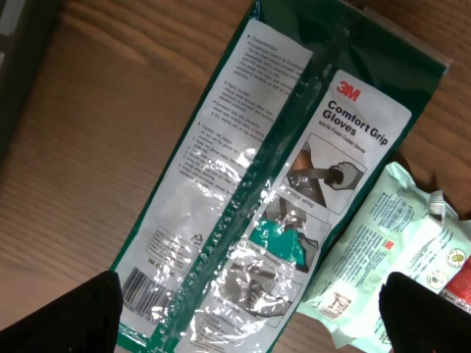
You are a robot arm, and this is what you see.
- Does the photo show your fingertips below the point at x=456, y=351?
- No
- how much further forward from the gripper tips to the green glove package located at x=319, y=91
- 0.144 meters
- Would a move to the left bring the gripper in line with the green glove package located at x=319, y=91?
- No
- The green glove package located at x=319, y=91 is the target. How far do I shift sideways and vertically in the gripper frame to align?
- Right: 0.047 meters; up: 0.030 meters
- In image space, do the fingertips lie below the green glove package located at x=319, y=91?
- Yes
